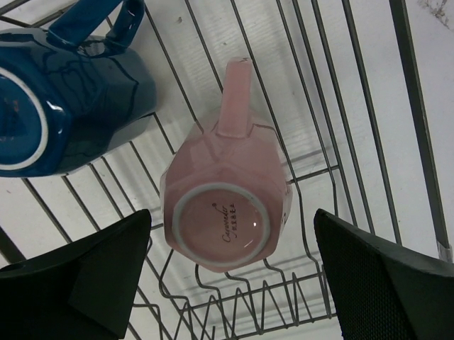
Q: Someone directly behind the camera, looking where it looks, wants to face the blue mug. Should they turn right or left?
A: left
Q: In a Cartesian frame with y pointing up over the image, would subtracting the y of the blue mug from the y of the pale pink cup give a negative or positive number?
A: negative
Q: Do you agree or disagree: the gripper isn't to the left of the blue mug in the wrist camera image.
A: agree
